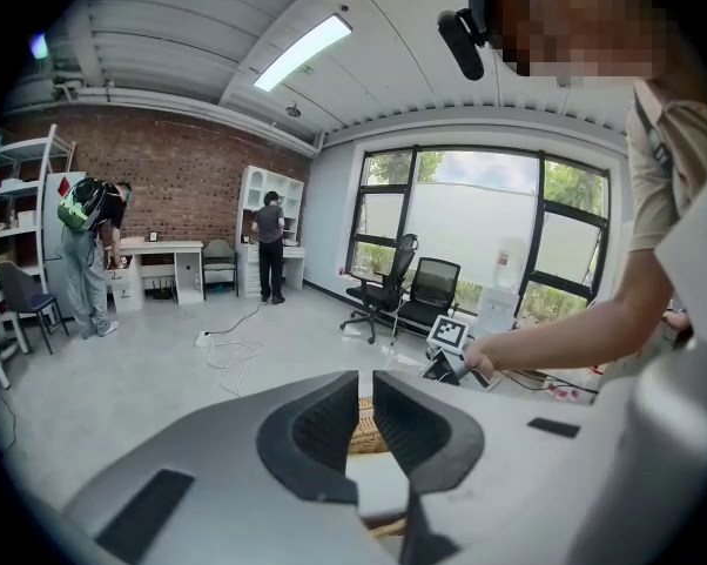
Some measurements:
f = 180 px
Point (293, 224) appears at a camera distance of 3.1m.
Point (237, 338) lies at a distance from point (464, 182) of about 3.2m.
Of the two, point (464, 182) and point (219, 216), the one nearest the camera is point (464, 182).
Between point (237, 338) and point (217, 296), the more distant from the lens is point (217, 296).
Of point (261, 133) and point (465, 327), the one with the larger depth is point (261, 133).
